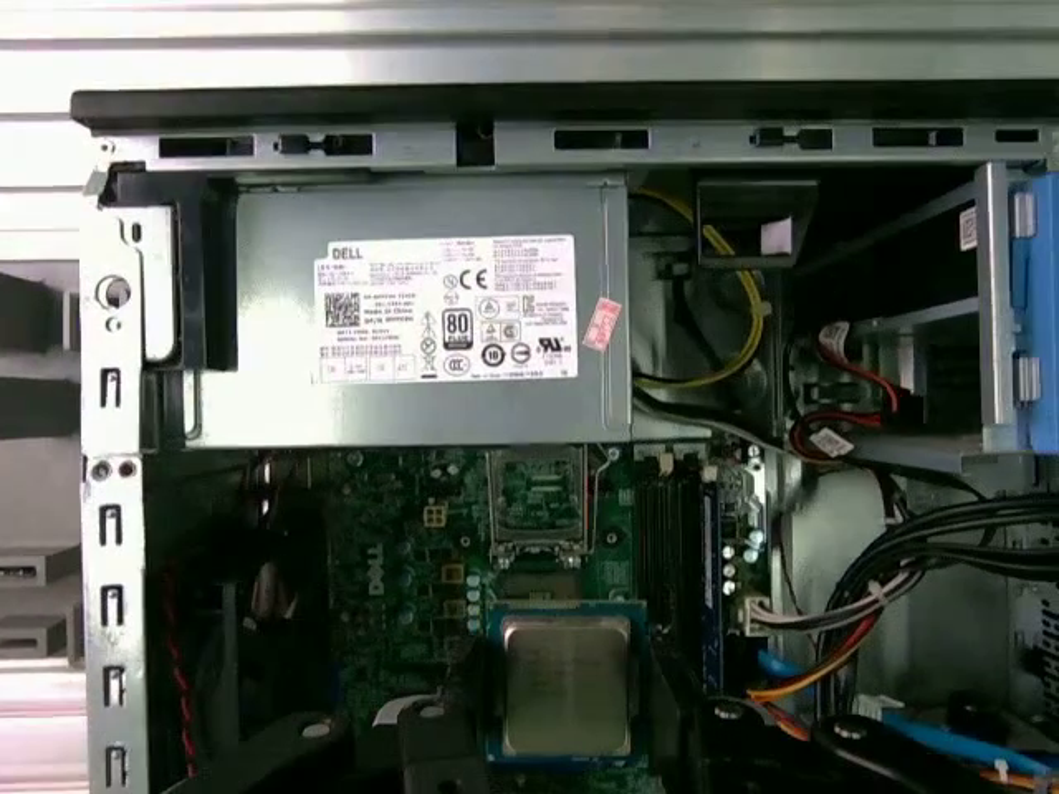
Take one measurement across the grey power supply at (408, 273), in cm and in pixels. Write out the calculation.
Actual size ≈ 7.9 cm
Endpoints: (408, 178), (410, 444)
Apparent size = √((410 - 408)² + (444 - 178)²) = 266 px
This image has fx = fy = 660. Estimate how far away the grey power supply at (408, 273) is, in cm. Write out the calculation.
Distance from the camera = focal length × actual size / apparent size = 660 × 7.9 / 266 = 19.6 cm
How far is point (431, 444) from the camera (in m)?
0.20
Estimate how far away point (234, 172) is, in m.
0.18
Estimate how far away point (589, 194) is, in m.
0.20
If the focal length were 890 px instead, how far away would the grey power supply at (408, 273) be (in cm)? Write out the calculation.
Distance from the camera = focal length × actual size / apparent size = 890 × 7.9 / 266 = 26.4 cm
